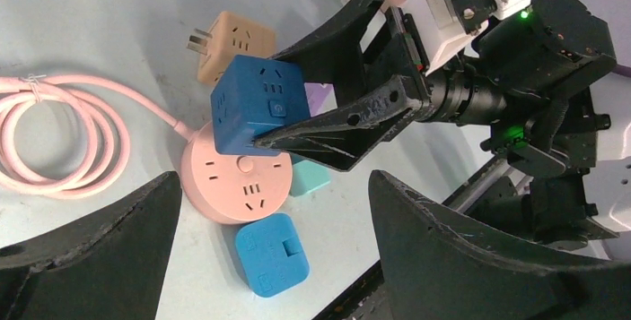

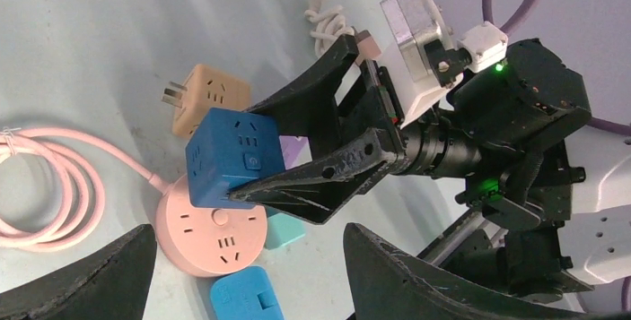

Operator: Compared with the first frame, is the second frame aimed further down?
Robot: no
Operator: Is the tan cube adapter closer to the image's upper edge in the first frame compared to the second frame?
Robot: yes
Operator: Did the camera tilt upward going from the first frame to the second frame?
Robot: yes
